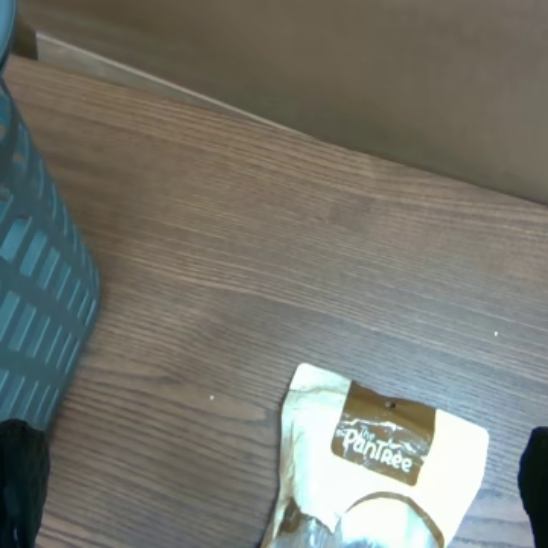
Query: Please estimate the fingertips' distance from the brown snack bag located at x=384, y=457. [inches]
Result: 11.4 in
